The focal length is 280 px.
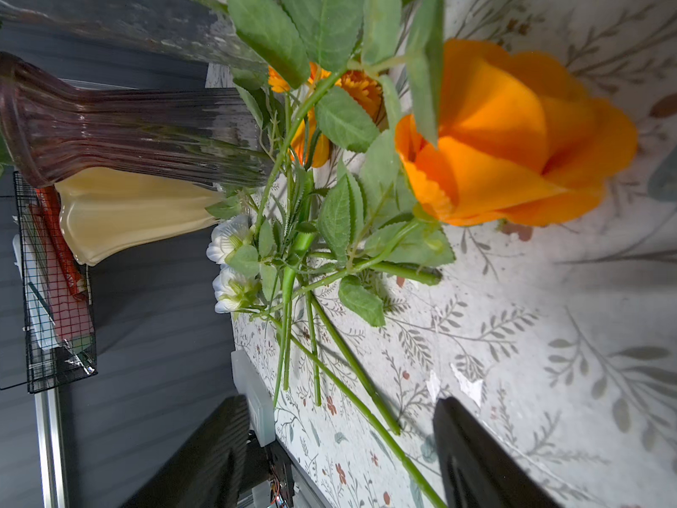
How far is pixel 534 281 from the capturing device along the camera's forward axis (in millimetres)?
115

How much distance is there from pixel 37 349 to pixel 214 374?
34.5cm

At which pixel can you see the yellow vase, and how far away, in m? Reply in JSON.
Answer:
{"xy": [125, 211], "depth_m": 0.390}

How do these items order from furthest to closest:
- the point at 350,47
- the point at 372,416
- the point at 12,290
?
the point at 12,290, the point at 372,416, the point at 350,47

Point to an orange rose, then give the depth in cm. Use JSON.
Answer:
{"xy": [512, 131], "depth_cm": 7.4}

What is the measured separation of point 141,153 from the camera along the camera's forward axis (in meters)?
0.275

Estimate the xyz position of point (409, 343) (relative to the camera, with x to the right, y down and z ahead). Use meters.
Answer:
(0.046, 0.054, 0.184)

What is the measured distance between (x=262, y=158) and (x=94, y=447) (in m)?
0.735

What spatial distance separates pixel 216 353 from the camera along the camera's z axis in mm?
763

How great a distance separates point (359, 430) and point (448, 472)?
0.200 metres

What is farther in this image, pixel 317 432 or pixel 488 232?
pixel 317 432

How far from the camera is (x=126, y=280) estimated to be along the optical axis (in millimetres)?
682

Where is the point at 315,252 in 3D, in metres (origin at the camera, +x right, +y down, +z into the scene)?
(-0.020, -0.001, 0.259)

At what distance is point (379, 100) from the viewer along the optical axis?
17.3 cm

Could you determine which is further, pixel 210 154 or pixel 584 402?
pixel 210 154

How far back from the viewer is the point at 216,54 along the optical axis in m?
0.177

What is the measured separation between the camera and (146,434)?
68.3 centimetres

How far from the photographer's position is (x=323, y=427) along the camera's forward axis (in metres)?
0.319

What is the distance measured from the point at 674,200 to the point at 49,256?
0.756 m
